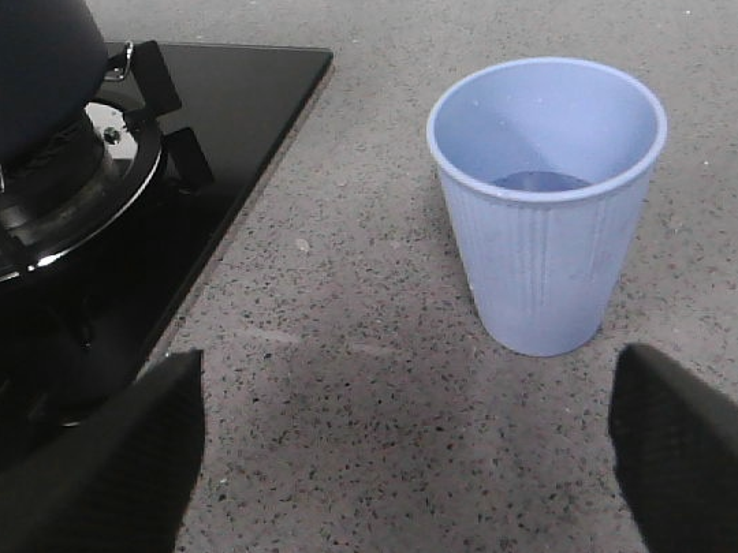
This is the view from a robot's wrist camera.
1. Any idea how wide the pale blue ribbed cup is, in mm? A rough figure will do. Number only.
75
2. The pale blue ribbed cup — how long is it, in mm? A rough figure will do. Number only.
116
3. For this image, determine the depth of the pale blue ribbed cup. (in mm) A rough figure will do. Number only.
209
